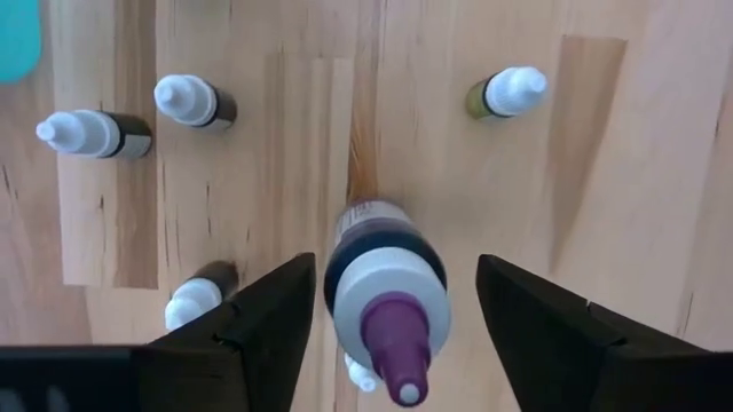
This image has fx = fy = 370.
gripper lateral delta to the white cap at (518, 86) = Right: 4.2 cm
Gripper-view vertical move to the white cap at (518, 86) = Up
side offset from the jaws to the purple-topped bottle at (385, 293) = Left: 0.7 cm
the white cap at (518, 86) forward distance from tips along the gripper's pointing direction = 4.1 cm
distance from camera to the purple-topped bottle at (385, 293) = 8.0 cm
